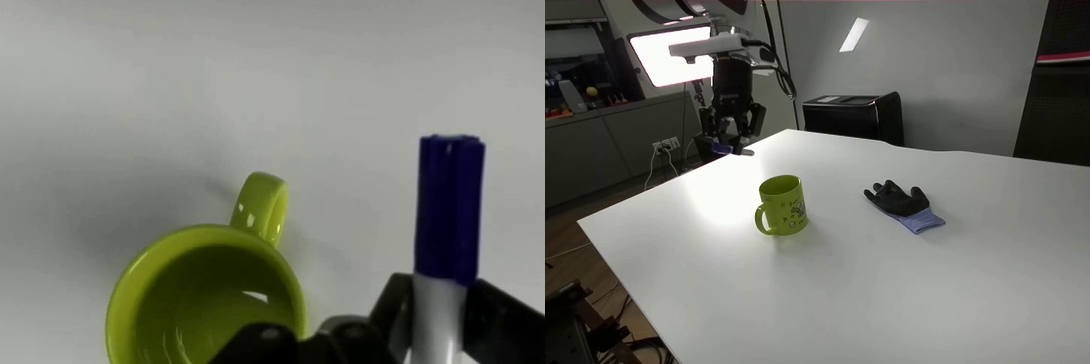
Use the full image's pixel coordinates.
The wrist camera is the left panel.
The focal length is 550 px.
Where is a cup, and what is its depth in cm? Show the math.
Location: (122, 322)
Endpoints: (106, 347), (280, 254)
Span in pixels = √((280 - 106)² + (347 - 254)²) = 197 px
Actual span ≈ 8.2 cm
Depth = focal length · actual span / span in pixels = 550 · 8.2 / 197 = 22.9 cm
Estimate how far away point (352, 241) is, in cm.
33.4
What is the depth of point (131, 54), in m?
0.349
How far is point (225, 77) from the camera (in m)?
0.348
